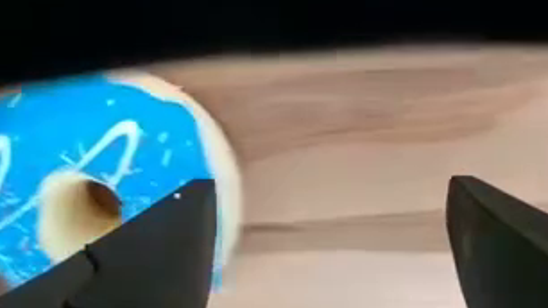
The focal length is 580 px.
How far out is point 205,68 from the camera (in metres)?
0.18

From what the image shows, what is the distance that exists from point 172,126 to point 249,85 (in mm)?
29

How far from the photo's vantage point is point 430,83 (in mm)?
171

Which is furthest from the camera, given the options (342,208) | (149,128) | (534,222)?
(342,208)

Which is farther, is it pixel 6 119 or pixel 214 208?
pixel 6 119

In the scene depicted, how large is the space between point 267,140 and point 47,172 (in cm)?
6.9

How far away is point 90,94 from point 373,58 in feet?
0.28

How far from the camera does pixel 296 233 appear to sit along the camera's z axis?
20.3 centimetres

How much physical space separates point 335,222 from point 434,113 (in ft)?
0.17

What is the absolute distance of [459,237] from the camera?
102 mm

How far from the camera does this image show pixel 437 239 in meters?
0.19

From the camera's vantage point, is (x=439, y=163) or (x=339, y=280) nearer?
(x=439, y=163)

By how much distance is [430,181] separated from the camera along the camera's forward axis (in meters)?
0.18

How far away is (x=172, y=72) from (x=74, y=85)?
0.100 ft

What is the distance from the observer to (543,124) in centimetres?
16.9

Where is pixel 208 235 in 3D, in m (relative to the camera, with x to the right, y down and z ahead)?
(-0.011, 0.014, 0.100)

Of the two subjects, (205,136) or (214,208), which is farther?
(205,136)

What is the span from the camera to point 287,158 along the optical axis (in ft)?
0.63

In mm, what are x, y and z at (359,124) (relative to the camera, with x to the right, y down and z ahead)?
(27, -9, 181)

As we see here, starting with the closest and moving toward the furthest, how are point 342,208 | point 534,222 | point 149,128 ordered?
1. point 534,222
2. point 149,128
3. point 342,208

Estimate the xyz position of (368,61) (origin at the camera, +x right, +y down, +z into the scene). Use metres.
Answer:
(0.028, -0.028, 0.172)

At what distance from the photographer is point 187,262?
3.40 inches
